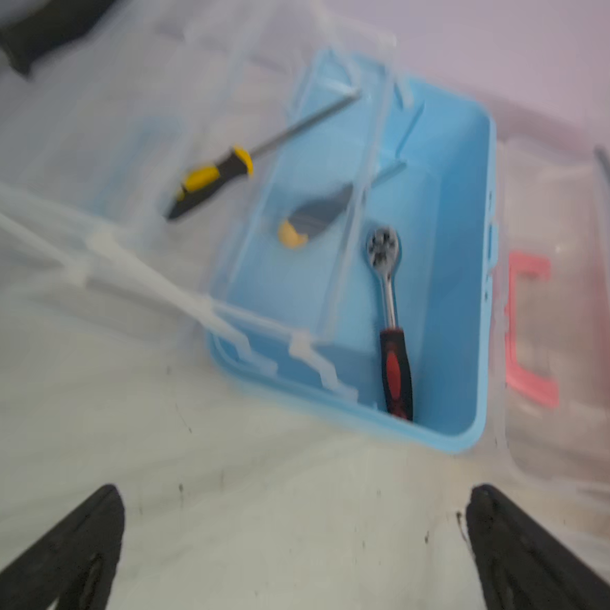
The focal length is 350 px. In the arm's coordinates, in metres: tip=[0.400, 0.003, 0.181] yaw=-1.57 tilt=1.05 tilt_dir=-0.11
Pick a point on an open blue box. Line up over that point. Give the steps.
Open blue box: at (448, 280)
Where the gripper would land: (260, 528)
Gap right in the picture ≈ 0.131 m
Gap up in the picture ≈ 0.154 m
Picture right, in the arm's axes = (cos(yaw), sin(yaw)) = (cos(-1.57), sin(-1.57)) = (0.001, -1.000)
Picture up, in the arm's axes = (-sin(yaw), cos(yaw)) = (1.000, 0.001)
Move = gap right × picture right + gap up × picture up = 0.131 × (0.001, -1.000) + 0.154 × (1.000, 0.001) = (0.154, -0.131) m
Target = tip + move = (0.400, 0.003) + (0.154, -0.131) = (0.554, -0.128) m
Length of the move = √(0.154² + (-0.131)²) = 0.202 m
Lined up before moving (within 0.02 m)? 0.202 ≥ 0.02, so no
